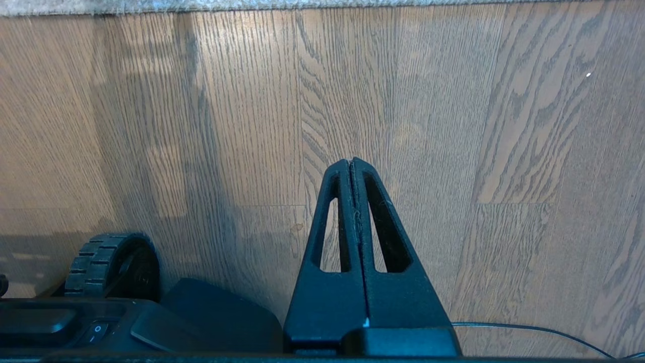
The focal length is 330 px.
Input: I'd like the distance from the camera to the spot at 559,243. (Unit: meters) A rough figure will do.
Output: The camera is 0.50 m from the spot at 559,243.
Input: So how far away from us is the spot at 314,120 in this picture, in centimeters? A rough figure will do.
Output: Looks like 44 cm.
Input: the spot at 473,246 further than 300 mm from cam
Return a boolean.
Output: true
